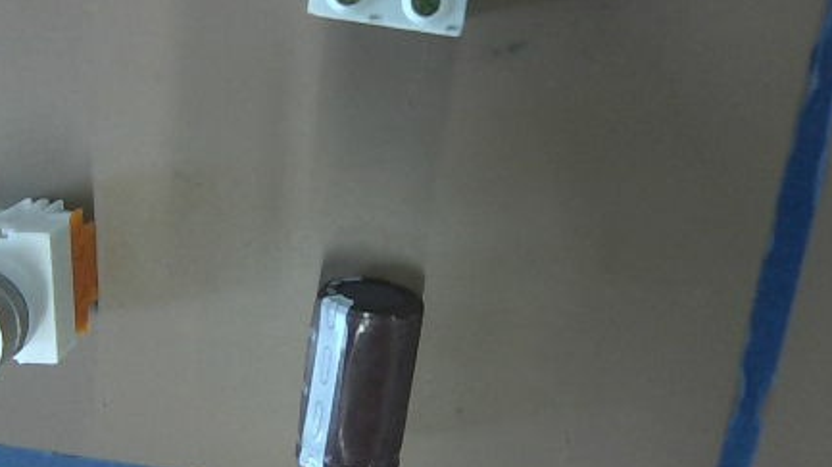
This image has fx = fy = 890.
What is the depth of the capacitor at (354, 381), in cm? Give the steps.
Physical size ≈ 3.0 cm
Endpoints: (305, 373), (410, 390)
Size in pixels = √((410 - 305)² + (390 - 373)²) = 106 px
Distance = focal length · physical size / size in pixels = 890 · 3.0 / 106 = 25.2 cm
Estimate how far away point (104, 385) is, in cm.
27.7
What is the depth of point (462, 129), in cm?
25.2
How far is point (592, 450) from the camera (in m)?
0.271
